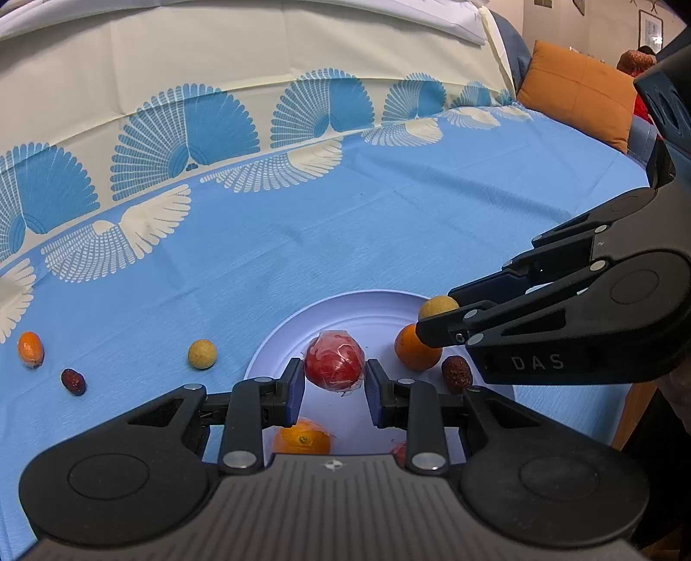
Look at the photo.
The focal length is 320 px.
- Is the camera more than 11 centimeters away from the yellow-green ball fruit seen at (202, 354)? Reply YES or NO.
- YES.
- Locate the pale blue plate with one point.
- (277, 341)
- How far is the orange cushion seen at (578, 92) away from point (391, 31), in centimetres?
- Approx. 88.1 centimeters.
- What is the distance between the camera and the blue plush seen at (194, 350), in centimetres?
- I can't answer that: there isn't a blue plush in the photo.
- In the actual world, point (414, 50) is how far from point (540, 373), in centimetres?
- Approx. 89.1 centimeters.
